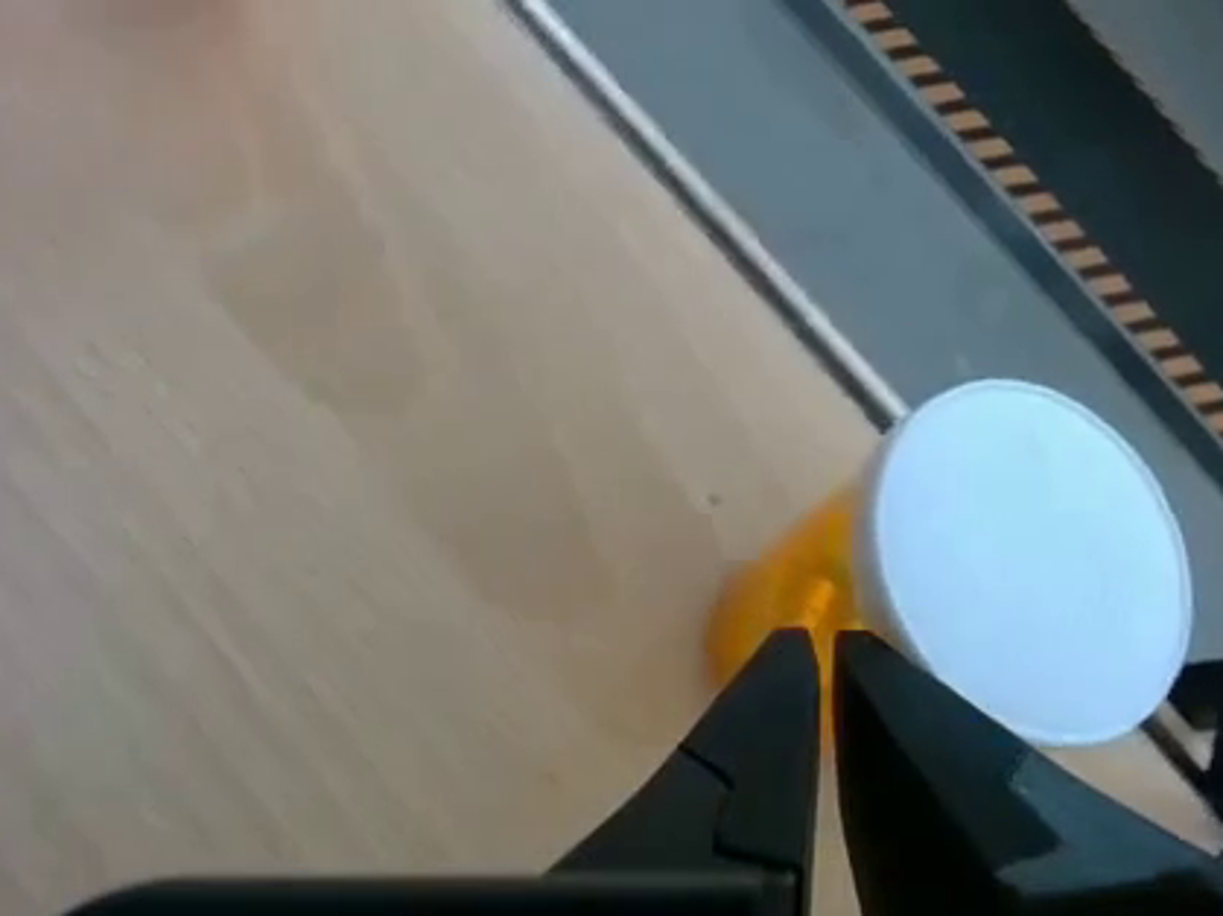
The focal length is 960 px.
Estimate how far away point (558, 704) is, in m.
0.152
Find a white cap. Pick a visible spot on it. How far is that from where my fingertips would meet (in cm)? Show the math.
Where the fingertips would meet: at (846, 686), depth ≈ 10.9 cm
White cap: at (1023, 552), depth ≈ 10.8 cm
Forward = object depth - fingertip depth = 10.8 - 10.9 = -0.1 cm
Right of the fingertips ≈ 2.0 cm
Down from the fingertips ≈ -1.5 cm
Total distance = √(forward² + right² + down²) = √((-0.1)² + 2.0² + (-1.5)²) = 2.5 cm
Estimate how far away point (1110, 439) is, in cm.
11.8
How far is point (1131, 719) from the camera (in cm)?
10.7
